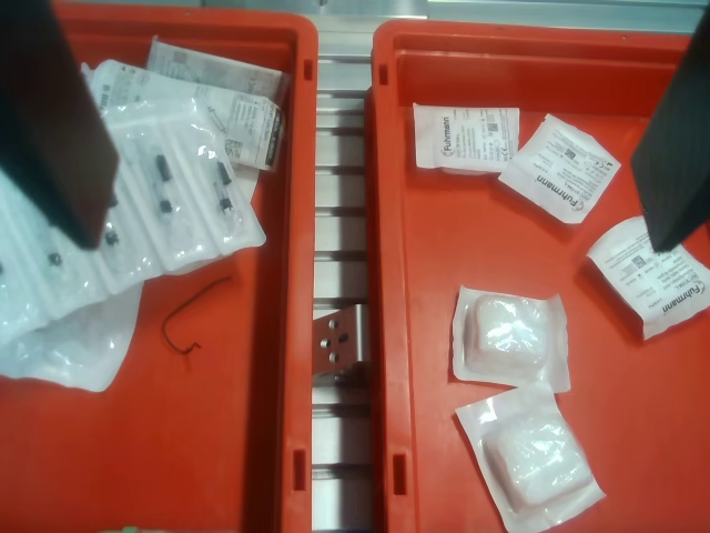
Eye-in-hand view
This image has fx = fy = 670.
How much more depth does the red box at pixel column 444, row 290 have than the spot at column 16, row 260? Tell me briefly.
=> About 8.6 centimetres further away.
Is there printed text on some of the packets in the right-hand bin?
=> Yes, some of the packets in that bin bear printed text.
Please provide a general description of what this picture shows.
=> The picture shows two red plastic bins side by side on a metal surface, holding packaged items that appear to be medical supplies, with dark gripper fingers visible at the upper edges.
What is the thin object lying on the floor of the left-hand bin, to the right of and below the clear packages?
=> It is a thin, dark, bent piece that resembles a wire.
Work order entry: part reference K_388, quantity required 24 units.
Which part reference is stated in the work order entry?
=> K_388
